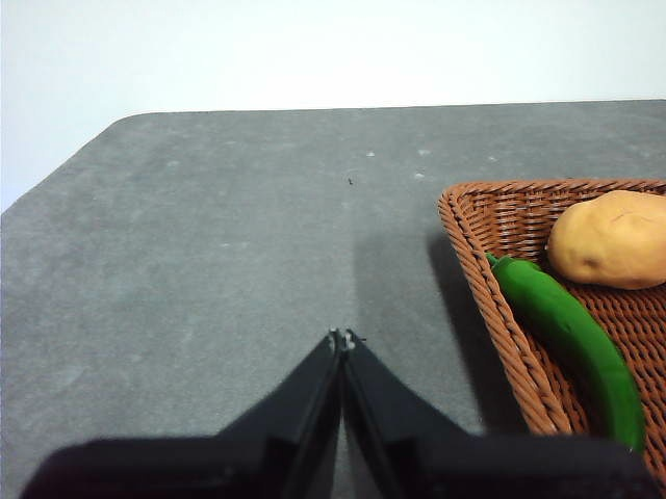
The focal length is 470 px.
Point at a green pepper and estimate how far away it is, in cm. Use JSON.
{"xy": [558, 319], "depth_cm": 26.2}
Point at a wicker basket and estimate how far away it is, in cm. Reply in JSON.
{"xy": [497, 217], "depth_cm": 36.2}
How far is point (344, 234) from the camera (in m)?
0.424
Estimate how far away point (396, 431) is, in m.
0.079
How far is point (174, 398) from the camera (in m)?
0.270
